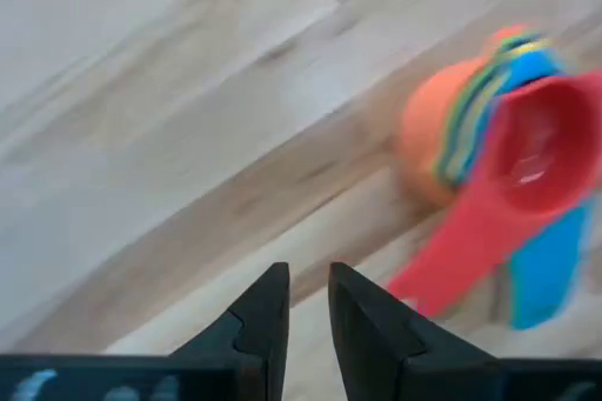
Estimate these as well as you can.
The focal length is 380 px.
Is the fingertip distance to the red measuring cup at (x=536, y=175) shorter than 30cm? yes
